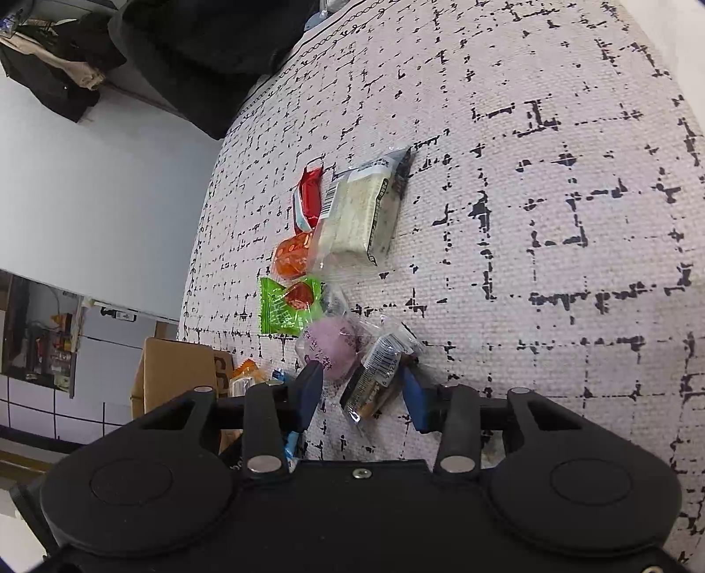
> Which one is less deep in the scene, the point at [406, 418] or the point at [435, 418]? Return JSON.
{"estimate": "point at [435, 418]"}
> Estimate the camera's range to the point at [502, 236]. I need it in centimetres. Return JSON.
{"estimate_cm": 13.0}
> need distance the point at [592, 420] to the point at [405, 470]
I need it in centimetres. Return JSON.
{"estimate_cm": 8.1}
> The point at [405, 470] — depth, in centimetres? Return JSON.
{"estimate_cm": 5.7}
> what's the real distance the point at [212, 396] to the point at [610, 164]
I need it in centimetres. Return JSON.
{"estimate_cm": 16.6}
